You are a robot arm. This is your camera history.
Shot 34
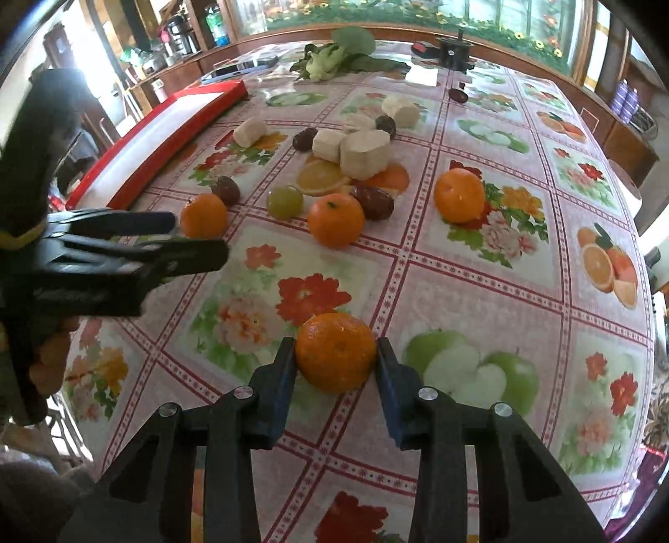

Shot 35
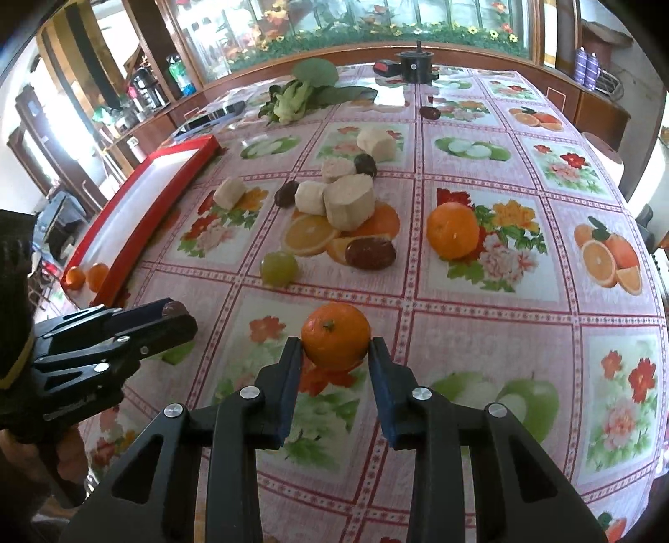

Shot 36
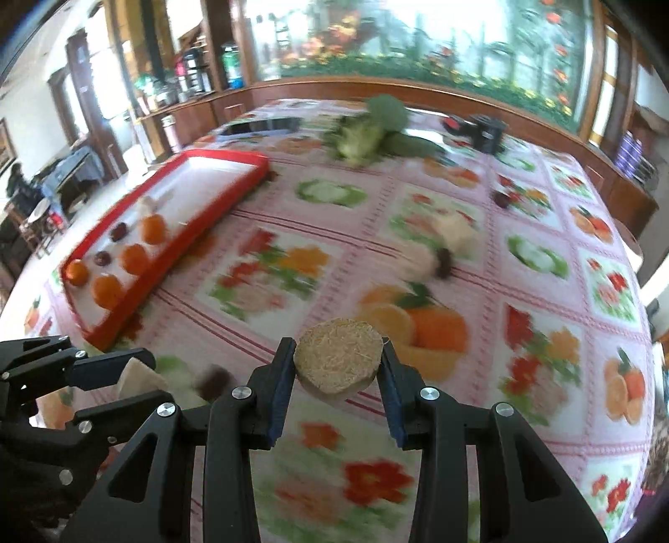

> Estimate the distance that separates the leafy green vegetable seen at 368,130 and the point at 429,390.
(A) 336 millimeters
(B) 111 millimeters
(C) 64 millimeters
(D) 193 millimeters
A
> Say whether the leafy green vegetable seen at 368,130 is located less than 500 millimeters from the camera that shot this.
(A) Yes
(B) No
A
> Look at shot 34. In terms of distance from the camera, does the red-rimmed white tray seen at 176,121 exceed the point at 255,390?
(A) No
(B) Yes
B
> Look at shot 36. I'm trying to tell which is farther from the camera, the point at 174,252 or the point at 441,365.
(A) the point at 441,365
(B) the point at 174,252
B
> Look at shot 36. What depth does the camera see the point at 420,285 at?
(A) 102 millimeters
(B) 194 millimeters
B
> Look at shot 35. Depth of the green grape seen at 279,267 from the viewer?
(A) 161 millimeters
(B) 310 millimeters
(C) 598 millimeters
A
